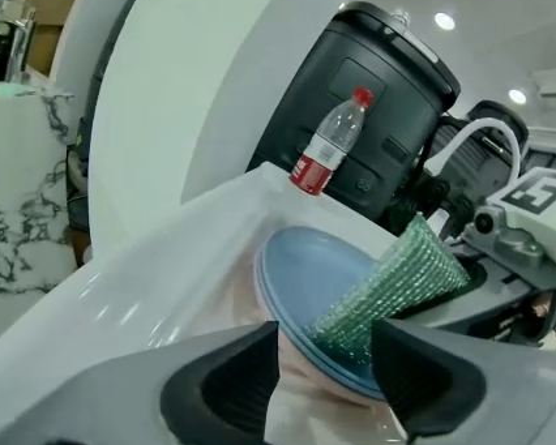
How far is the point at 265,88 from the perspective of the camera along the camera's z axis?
0.30m

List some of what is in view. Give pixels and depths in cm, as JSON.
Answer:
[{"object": "plate", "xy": [303, 277], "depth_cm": 23.3}, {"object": "scrubber", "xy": [393, 282], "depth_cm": 10.1}]

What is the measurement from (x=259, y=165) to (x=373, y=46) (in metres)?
0.53

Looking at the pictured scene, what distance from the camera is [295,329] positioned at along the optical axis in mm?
125

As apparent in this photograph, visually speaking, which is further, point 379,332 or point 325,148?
point 325,148

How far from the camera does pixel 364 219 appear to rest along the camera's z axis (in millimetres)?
412

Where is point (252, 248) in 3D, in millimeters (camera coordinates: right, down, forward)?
(-29, 29, 223)

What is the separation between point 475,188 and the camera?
1.912 ft

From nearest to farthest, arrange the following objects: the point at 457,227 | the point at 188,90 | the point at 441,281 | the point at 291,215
1. the point at 441,281
2. the point at 188,90
3. the point at 291,215
4. the point at 457,227

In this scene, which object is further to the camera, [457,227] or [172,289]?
[457,227]

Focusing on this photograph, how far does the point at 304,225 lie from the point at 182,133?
223 mm

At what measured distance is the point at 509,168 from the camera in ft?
1.47

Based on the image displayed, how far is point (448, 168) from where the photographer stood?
64.5 centimetres

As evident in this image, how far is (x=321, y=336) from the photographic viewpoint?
0.12 m

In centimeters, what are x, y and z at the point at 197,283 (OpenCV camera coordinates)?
(-6.3, 4.6, 15.0)

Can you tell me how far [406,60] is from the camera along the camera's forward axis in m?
0.42

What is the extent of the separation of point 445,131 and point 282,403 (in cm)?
102.7

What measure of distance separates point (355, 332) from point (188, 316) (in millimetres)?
112
